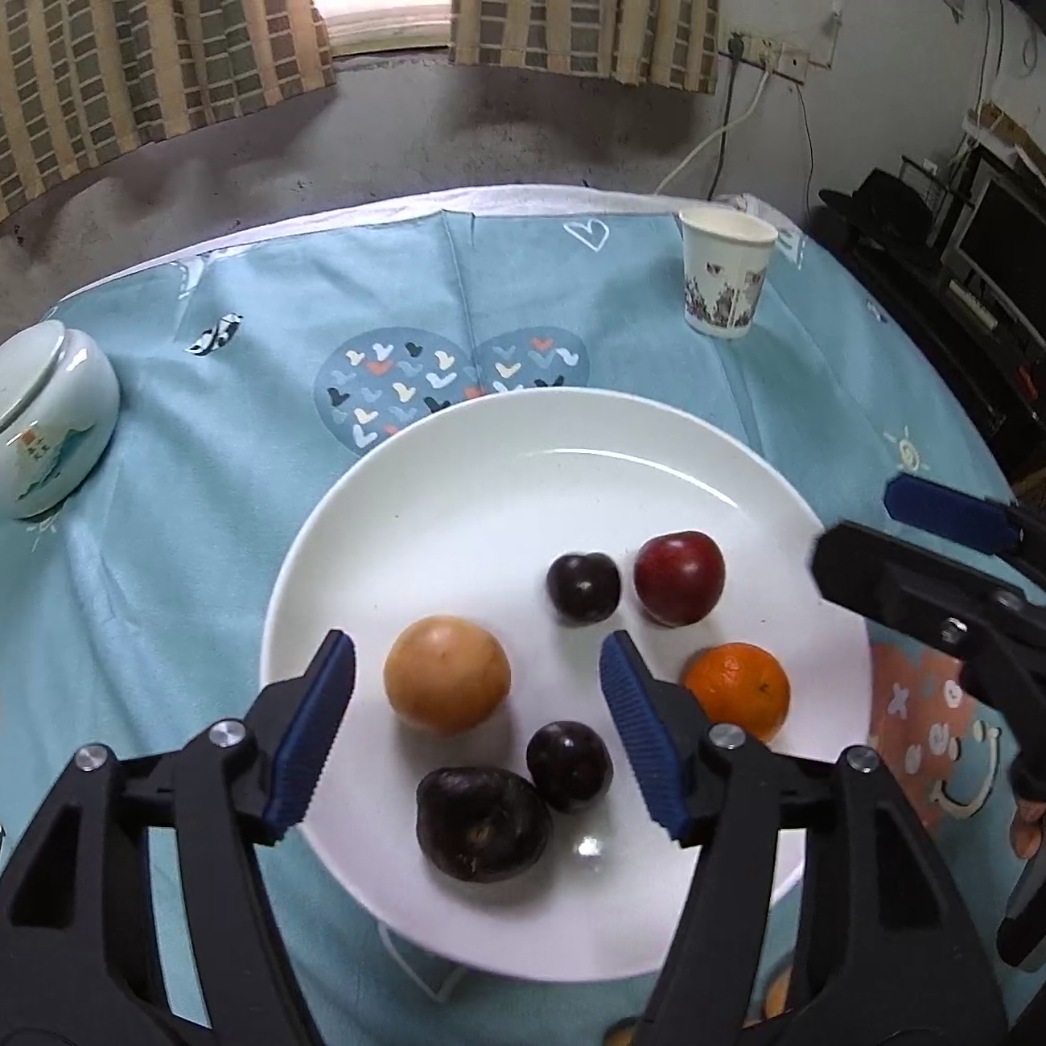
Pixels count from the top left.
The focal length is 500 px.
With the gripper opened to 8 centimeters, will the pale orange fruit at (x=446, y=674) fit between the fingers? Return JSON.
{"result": true}
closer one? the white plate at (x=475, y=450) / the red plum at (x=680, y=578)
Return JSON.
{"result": "red plum"}
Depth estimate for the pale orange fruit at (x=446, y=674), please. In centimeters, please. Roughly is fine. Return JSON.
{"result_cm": 16}
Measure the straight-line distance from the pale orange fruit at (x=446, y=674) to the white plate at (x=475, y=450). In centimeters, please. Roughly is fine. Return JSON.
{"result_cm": 11}
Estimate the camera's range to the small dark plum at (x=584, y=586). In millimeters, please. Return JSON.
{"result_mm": 188}
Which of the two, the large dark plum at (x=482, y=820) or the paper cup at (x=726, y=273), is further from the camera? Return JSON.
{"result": "paper cup"}
